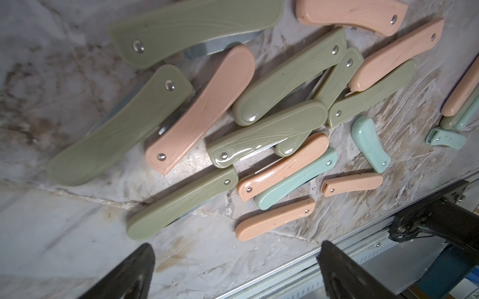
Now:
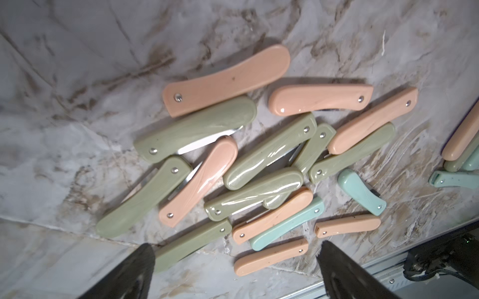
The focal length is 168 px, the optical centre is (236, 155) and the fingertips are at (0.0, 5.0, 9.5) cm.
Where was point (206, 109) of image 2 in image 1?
out of view
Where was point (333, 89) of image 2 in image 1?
out of view
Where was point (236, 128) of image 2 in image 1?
[256, 32]
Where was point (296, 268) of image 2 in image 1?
[298, 233]
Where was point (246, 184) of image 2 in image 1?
[262, 117]
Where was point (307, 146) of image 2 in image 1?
[332, 75]
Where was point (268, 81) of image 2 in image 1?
out of view
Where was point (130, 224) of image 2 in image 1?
[103, 170]
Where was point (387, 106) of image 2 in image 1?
[415, 36]
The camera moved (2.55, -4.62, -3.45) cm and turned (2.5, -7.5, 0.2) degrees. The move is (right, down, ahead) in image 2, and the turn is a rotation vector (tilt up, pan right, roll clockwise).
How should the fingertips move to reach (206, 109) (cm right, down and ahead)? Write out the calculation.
In image 1: out of view, so can't triangulate
Depth by eye ≈ 12.8 cm
Right of the camera ≈ -2.3 cm
Down from the camera ≈ -3.2 cm
From the fingertips = (right, down, depth) − fingertips = (-2.3, -3.2, 12.8) − (0.0, 5.0, 9.5) = (-2.3, -8.2, 3.3) cm
Would the fingertips close on that exact spot? no
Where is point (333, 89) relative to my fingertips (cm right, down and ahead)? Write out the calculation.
In image 1: out of view, so can't triangulate
Depth by eye ≈ 14.2 cm
Right of the camera ≈ 8.2 cm
Down from the camera ≈ -5.2 cm
From the fingertips = (right, down, depth) − fingertips = (8.2, -5.2, 14.2) − (0.0, 5.0, 9.5) = (8.2, -10.2, 4.7) cm
Would the fingertips close on that exact spot? no
